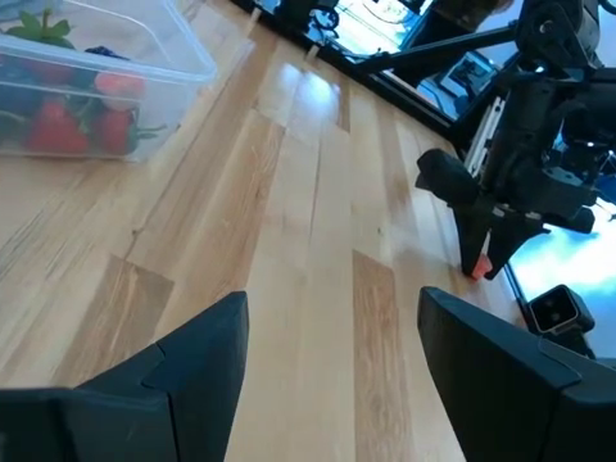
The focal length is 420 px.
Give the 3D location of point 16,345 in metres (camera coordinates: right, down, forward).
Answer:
(-0.132, 0.052, 0.180)

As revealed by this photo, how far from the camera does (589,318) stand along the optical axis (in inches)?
16.63

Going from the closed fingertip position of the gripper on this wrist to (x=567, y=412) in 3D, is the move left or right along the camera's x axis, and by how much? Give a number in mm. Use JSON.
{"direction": "right", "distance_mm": 29}

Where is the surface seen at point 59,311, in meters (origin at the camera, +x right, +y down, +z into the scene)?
(-0.124, 0.040, 0.200)

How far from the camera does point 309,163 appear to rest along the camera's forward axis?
0.439m

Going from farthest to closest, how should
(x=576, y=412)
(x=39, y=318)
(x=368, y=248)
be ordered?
(x=368, y=248)
(x=39, y=318)
(x=576, y=412)

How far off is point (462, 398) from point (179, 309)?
18.8cm

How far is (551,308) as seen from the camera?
1.456 feet

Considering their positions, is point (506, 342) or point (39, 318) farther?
point (39, 318)

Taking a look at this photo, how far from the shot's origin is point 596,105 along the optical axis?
1.230 feet

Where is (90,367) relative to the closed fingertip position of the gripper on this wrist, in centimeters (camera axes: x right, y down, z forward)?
(-10.9, 4.5, 8.2)

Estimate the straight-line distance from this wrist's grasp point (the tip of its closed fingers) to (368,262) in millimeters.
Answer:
270

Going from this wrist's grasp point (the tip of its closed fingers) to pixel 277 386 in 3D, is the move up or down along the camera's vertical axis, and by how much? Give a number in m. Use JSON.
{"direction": "down", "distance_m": 0.071}

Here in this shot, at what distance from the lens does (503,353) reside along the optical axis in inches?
2.74

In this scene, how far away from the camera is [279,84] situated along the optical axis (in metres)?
0.533

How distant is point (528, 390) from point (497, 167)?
410 mm

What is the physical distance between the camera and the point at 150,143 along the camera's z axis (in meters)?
0.286

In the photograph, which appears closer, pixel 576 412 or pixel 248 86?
pixel 576 412

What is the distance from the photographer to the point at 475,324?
3.23 inches

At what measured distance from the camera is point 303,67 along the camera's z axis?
625mm

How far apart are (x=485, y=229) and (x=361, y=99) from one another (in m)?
0.329

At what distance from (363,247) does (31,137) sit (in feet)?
0.890

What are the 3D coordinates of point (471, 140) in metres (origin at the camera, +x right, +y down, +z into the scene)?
(0.294, -0.163, 0.761)

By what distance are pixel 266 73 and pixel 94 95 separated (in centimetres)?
34.2

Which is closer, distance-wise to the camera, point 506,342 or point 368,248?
point 506,342

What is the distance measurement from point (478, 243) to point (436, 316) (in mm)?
381

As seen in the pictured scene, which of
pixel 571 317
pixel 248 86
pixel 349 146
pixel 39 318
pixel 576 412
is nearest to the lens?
pixel 576 412
